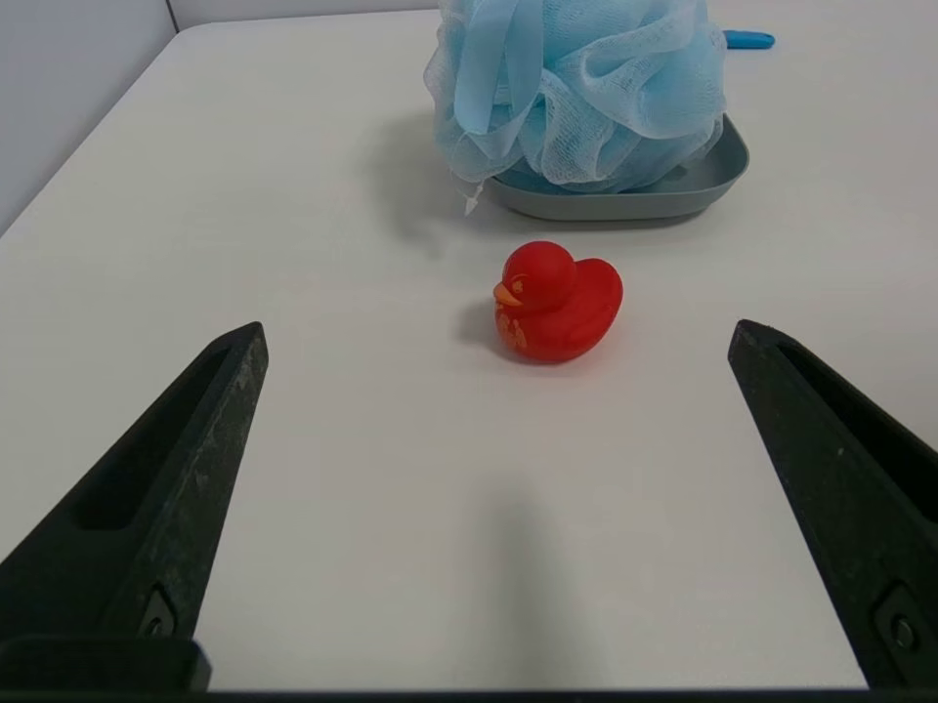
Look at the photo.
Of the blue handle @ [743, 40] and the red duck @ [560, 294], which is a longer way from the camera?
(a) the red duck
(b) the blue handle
b
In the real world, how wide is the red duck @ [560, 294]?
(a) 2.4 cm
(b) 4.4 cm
b
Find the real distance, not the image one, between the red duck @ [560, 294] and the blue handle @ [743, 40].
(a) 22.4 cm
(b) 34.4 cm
b
